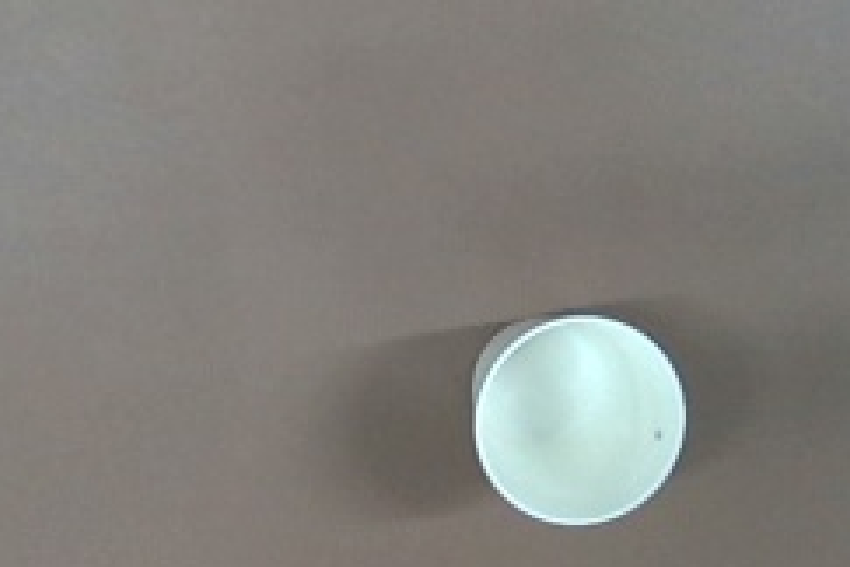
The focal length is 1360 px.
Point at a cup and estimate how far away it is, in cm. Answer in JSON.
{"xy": [575, 397], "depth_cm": 49.3}
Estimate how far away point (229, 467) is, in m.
0.585
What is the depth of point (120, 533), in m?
0.590
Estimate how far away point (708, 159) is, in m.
0.563
